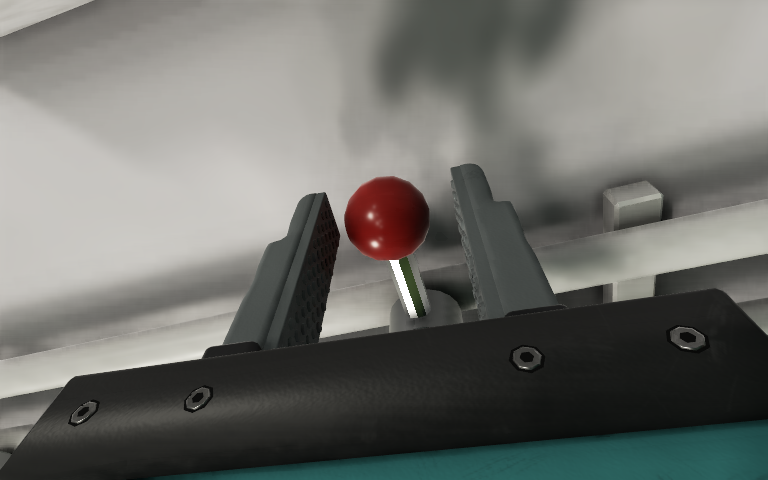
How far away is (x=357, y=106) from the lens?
172 millimetres

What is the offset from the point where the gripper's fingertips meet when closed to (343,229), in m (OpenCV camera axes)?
(-0.023, 0.008, 0.055)

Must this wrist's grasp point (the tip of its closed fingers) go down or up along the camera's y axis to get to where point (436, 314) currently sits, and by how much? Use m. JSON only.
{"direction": "down", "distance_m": 0.043}

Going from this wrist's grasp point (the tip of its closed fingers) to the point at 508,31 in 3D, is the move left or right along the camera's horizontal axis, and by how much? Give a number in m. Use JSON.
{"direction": "right", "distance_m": 0.044}

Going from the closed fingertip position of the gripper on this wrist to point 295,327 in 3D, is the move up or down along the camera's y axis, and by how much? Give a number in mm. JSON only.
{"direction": "down", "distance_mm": 35}

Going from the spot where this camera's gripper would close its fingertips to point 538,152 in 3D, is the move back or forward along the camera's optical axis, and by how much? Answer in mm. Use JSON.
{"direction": "forward", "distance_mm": 29}

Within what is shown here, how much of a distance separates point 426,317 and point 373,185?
0.059m

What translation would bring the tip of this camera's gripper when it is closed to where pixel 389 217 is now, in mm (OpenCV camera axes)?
(-1, 7, -22)

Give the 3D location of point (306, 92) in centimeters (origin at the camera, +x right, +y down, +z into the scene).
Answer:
(-3.2, -6.1, 16.9)

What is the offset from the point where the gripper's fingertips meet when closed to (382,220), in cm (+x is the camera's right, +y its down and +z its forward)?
(-0.4, 0.7, -2.2)

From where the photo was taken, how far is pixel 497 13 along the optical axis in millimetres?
151

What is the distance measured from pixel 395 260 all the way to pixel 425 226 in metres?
0.019

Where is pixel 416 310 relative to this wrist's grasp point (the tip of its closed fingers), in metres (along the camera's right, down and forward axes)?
(0.010, 0.041, 0.009)

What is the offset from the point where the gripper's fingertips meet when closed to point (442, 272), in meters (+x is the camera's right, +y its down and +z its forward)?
(0.024, 0.028, 0.037)

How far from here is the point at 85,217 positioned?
20.7 cm

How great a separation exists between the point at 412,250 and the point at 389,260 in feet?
0.044

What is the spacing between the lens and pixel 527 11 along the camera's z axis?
0.151m

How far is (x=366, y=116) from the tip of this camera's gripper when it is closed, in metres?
0.046

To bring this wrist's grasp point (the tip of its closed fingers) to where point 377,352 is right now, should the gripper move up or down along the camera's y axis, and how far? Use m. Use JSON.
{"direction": "down", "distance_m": 0.031}

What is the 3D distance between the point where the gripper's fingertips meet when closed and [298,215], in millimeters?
35
